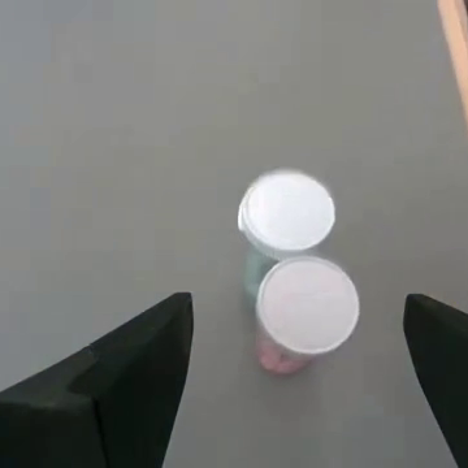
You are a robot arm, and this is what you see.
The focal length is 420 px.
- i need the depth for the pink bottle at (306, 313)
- Roughly 4.1 inches from the viewpoint.
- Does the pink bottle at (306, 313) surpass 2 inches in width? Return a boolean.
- false
